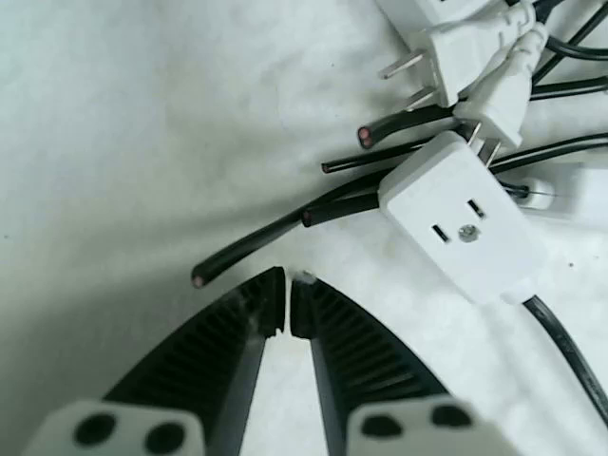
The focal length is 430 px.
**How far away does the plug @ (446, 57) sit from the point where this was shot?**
130mm

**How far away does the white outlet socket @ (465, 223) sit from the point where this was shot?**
122mm

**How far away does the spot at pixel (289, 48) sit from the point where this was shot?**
141mm

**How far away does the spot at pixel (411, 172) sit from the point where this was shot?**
121mm

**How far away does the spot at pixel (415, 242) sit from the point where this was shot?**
126mm

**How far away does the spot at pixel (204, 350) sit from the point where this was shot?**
94mm

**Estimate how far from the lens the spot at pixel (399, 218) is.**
122mm

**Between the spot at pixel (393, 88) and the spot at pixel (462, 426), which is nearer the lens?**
The spot at pixel (462, 426)

